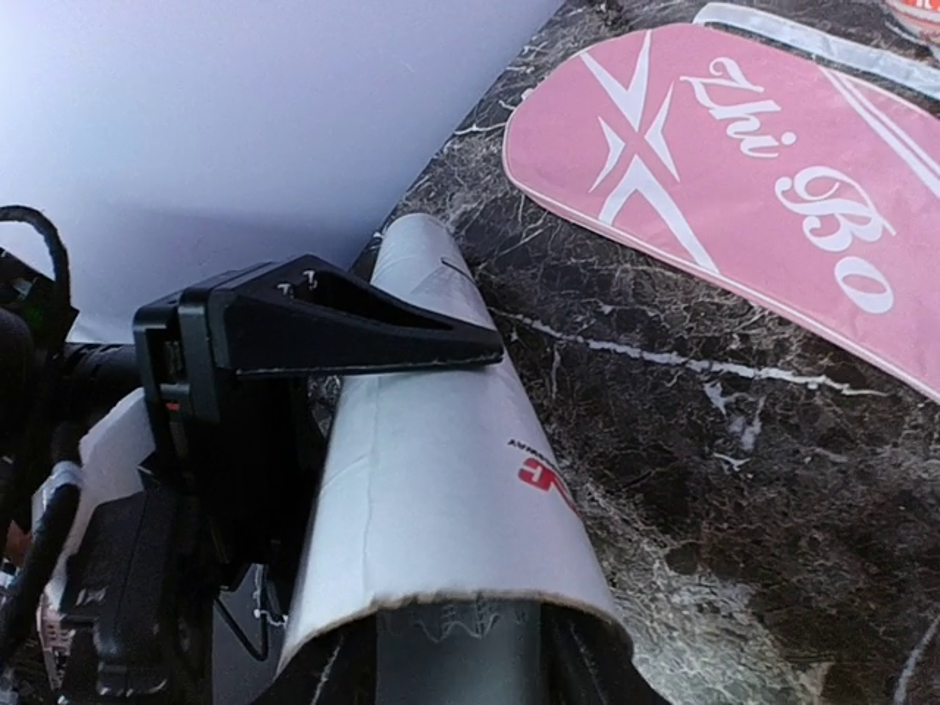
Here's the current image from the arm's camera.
Figure out the distance from the fingertips to the pink cover at x=771, y=175. Reply in plain English.
Answer: 29.2 centimetres, roughly.
